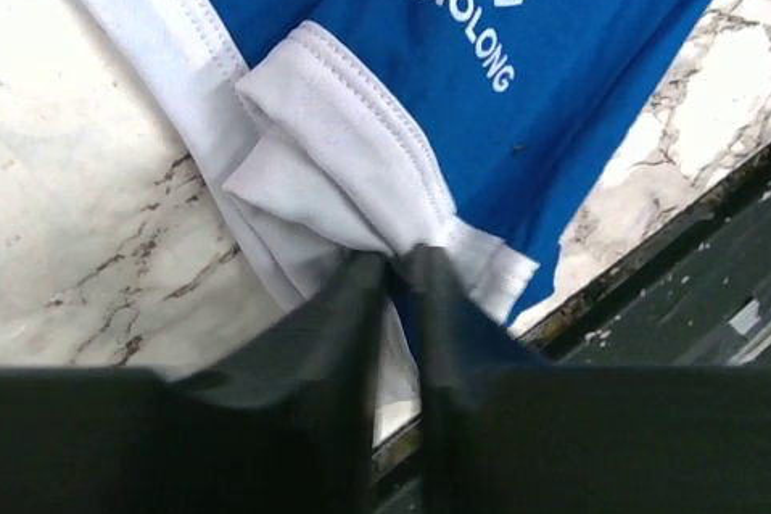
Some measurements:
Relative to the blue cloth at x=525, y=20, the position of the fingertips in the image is lower.
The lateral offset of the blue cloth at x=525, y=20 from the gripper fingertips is 27 mm right.
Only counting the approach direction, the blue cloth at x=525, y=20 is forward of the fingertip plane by 31 mm.
